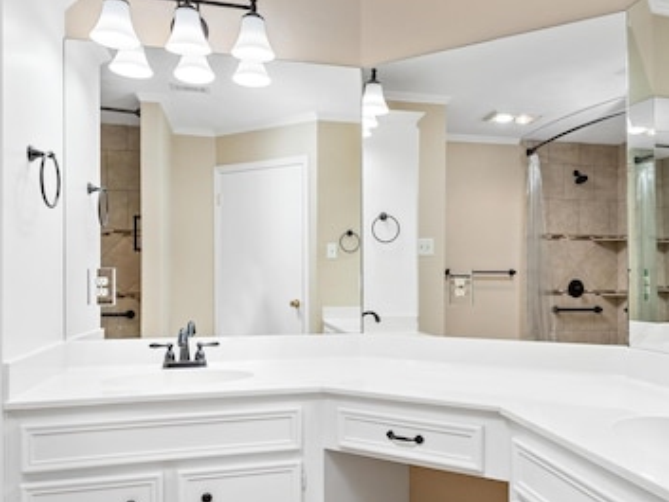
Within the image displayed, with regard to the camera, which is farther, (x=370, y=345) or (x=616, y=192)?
(x=370, y=345)

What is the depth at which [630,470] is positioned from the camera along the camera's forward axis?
0.99 m

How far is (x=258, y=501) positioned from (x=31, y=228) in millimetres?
1083

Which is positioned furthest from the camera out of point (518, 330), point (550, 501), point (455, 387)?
point (518, 330)

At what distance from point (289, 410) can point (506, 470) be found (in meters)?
0.70

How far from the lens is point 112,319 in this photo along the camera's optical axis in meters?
2.38

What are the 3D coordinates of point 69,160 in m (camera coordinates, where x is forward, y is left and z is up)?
(2.31, 0.92, 0.31)

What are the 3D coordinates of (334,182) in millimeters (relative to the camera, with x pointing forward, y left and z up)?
(2474, -10, 268)

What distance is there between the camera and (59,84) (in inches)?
90.8

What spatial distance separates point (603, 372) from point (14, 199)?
6.26ft

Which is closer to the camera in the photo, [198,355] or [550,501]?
[550,501]

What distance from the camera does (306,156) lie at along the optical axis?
248 centimetres

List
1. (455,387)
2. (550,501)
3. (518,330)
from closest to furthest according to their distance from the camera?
(550,501) → (455,387) → (518,330)

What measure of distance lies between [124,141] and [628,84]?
71.4 inches

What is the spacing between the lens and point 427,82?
2.36 meters

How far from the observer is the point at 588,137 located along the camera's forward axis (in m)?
2.02

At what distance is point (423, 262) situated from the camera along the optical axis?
2.31m

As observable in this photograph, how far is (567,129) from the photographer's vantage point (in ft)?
6.79

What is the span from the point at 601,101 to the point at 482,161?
45 centimetres

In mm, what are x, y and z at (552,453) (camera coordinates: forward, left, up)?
(1308, -498, -463)

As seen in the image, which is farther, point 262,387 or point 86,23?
point 86,23

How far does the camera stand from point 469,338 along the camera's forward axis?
88.0 inches

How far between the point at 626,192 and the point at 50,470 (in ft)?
6.42
